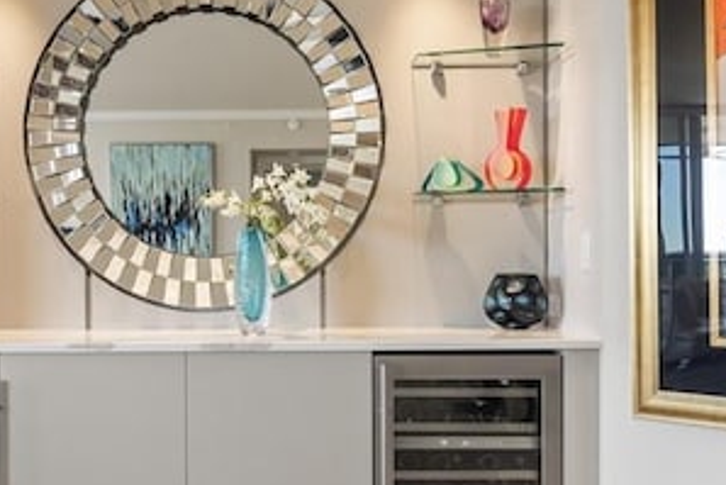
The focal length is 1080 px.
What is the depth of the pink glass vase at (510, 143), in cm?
373.0
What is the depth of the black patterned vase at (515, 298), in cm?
366.2
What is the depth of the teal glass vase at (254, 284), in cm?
356.8
